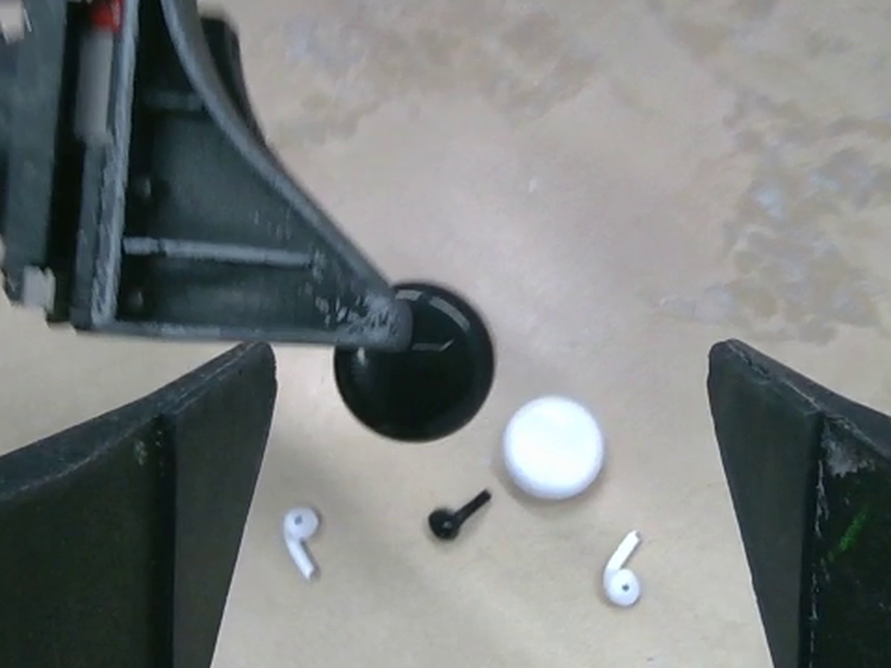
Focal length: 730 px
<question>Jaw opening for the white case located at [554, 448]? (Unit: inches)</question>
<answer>~1.9 inches</answer>
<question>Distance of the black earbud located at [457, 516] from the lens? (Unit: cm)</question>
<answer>~34.5 centimetres</answer>
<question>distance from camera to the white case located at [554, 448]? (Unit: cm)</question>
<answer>~34.7 centimetres</answer>
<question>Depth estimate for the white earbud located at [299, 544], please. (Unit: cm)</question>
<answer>~34.8 centimetres</answer>
